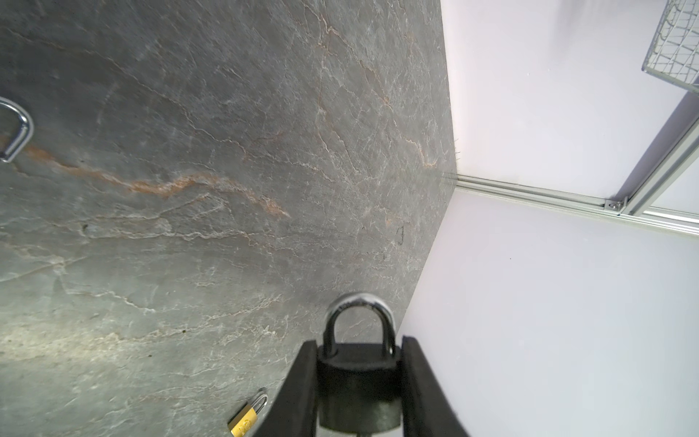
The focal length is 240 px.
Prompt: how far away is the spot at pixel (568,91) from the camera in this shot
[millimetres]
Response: Estimated at 453 millimetres.

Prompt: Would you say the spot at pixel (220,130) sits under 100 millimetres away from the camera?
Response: No.

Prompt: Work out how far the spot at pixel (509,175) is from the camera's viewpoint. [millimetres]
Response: Looks like 695 millimetres.

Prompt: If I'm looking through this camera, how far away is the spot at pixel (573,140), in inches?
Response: 20.6 inches from the camera.

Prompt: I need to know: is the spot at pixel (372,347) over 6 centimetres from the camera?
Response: Yes.

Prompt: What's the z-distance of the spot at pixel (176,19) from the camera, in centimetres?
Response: 14.2 centimetres from the camera.

